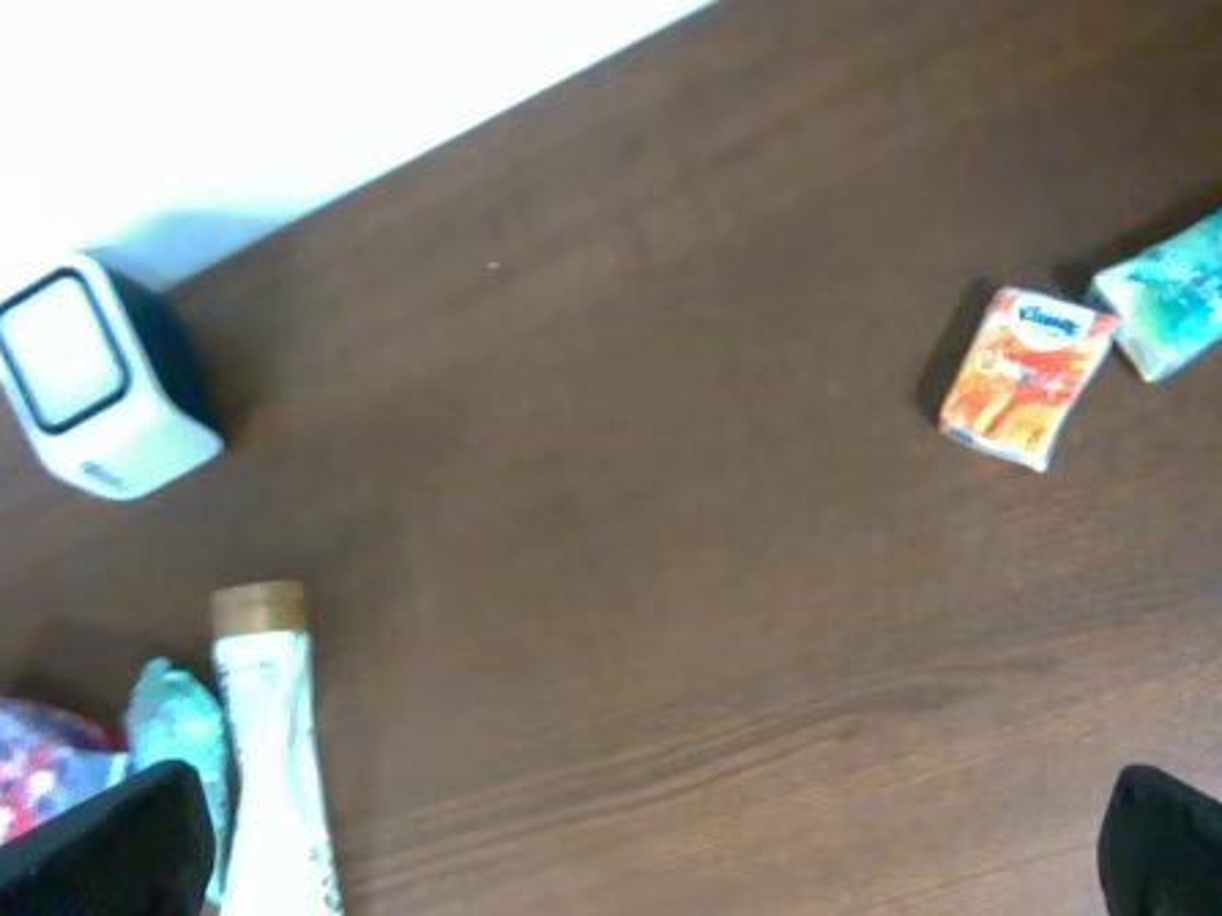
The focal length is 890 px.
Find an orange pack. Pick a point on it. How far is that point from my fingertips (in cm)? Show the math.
Where the fingertips would meet: at (643, 816), depth ~ 9.5 cm
Orange pack: at (1040, 351), depth ~ 40.2 cm
Ahead = object depth - fingertip depth = 40.2 - 9.5 = 30.7 cm
Right of the fingertips ~ 18.0 cm
Down from the fingertips ~ -9.8 cm
Total distance = sqrt(ahead**2 + right**2 + down**2) = sqrt(30.7**2 + 18.0**2 + (-9.8)**2) = 36.9 cm
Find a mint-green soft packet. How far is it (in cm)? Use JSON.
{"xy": [176, 725], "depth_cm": 46.9}
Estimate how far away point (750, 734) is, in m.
0.429
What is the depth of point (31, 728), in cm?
49.0
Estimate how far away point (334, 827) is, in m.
0.480
